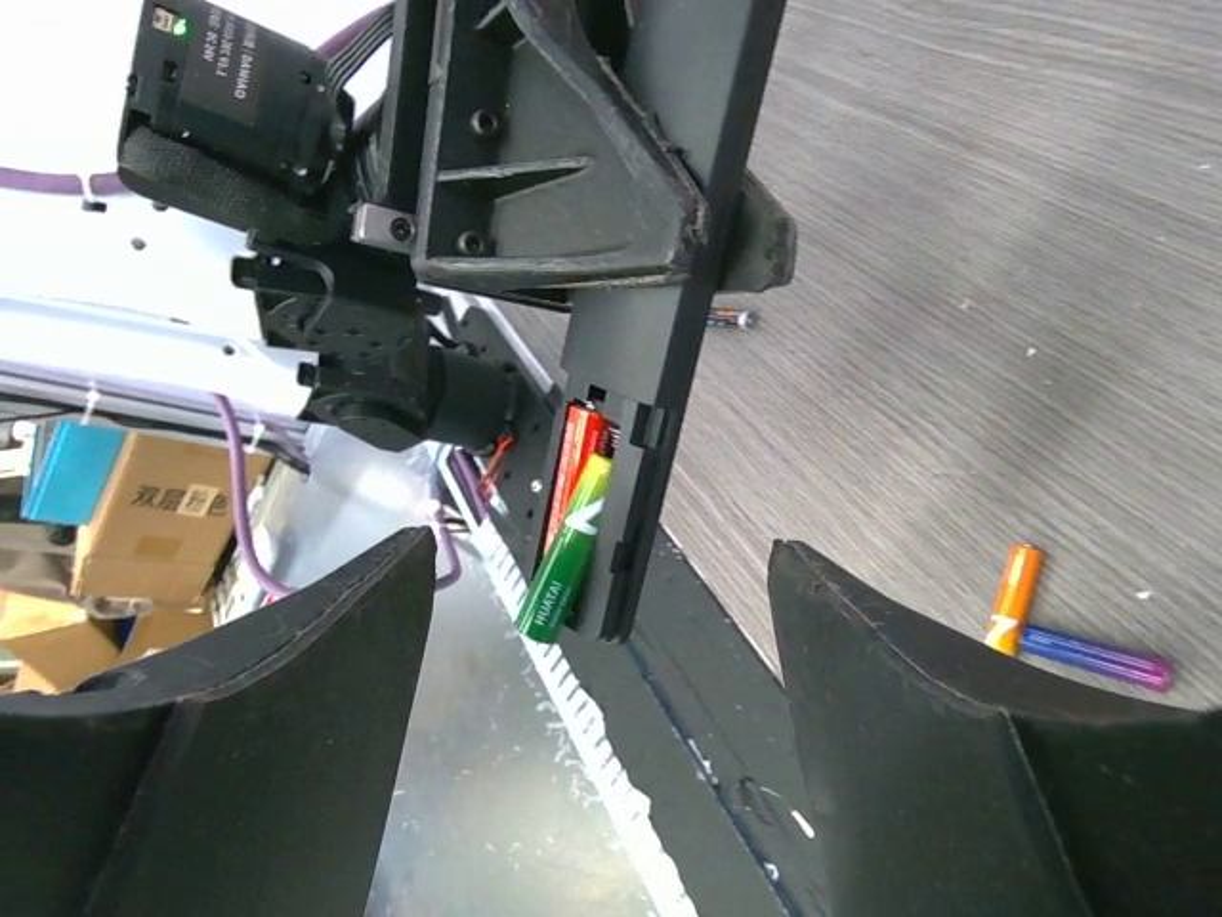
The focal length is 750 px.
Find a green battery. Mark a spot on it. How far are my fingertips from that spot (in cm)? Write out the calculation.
Where the fingertips would meet: at (599, 548), depth ≈ 14.9 cm
Green battery: at (558, 581), depth ≈ 16.0 cm
Forward = object depth - fingertip depth = 16.0 - 14.9 = 1.1 cm
Right of the fingertips ≈ -0.9 cm
Down from the fingertips ≈ 0.8 cm
Straight-line distance = √(forward² + right² + down²) = √(1.1² + (-0.9)² + 0.8²) = 1.6 cm
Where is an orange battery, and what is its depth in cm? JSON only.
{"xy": [1024, 562], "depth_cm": 26.2}
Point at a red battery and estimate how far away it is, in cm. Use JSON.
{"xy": [587, 425], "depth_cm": 16.7}
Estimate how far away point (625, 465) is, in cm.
15.5
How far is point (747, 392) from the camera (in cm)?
37.7
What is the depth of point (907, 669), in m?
0.081
